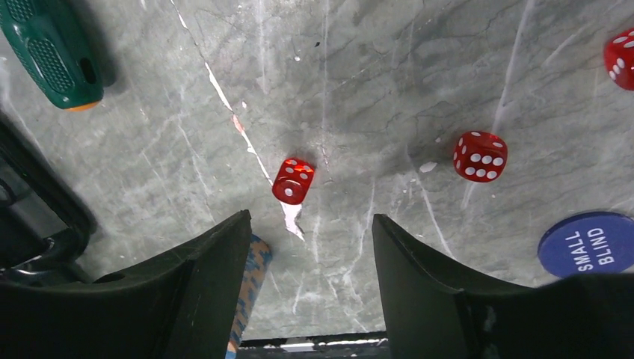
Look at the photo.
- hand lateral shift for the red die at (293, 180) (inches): 0.4 to the left
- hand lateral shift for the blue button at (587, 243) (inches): 5.7 to the right
